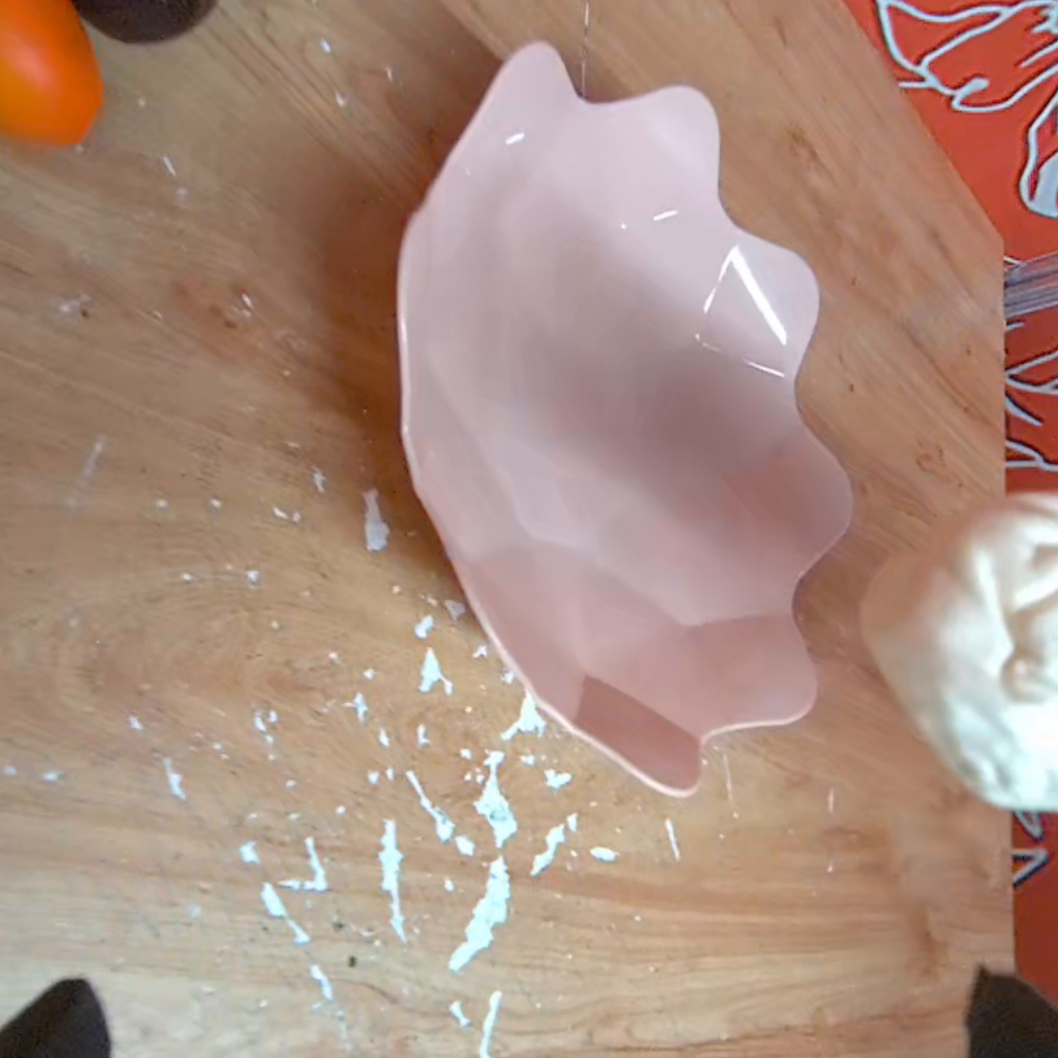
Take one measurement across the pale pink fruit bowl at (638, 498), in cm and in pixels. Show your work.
True size: about 24.3 cm
Opposite edges: (559, 55), (682, 793)
Size in pixels = sqrt((682 - 559)^2 + (793 - 55)^2) = 748 px
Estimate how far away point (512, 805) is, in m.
0.335
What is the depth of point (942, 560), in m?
0.194
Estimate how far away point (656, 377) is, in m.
0.408
